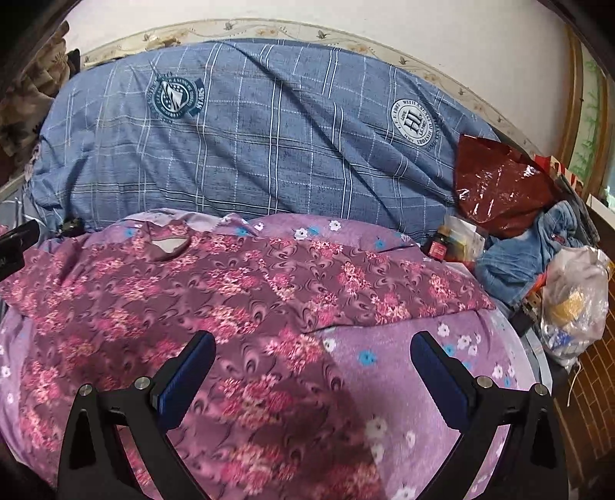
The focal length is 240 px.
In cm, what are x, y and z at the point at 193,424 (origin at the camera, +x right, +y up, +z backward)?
(-11.6, -15.9, -17.0)

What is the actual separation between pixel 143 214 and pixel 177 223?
101 mm

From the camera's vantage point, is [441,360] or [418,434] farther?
[418,434]

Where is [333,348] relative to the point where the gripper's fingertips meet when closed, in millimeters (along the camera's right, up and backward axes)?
(25, -69, -148)

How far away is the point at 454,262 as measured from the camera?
519 mm

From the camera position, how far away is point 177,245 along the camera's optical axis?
0.369 metres

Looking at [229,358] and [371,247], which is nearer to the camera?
[229,358]

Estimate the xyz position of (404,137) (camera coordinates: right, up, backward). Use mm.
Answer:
(218, 298, -471)

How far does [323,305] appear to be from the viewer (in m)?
0.323

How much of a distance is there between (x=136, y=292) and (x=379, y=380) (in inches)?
13.79

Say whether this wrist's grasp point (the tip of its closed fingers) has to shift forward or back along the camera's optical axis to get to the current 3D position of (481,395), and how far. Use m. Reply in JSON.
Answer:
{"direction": "back", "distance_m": 0.074}

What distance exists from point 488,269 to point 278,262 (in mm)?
458

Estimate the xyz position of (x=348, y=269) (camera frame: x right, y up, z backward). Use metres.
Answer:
(0.063, -0.012, -0.398)

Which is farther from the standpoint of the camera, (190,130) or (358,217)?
(358,217)

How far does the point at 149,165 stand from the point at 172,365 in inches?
18.65

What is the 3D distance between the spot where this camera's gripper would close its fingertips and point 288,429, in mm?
142

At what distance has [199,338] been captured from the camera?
9.7cm

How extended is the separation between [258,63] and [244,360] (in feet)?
1.803

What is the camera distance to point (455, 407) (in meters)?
0.061

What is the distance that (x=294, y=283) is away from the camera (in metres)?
0.344

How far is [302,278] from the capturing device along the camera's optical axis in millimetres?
356

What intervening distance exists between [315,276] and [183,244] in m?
0.237

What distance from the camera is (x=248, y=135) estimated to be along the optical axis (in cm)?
40.9

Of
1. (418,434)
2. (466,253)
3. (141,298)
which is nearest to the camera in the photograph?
(418,434)

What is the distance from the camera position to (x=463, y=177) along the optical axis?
1.651 ft

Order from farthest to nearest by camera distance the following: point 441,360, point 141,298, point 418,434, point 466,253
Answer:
point 466,253 > point 141,298 > point 418,434 > point 441,360

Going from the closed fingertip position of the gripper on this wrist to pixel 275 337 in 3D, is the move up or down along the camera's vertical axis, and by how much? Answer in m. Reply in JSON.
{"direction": "down", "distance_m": 0.051}
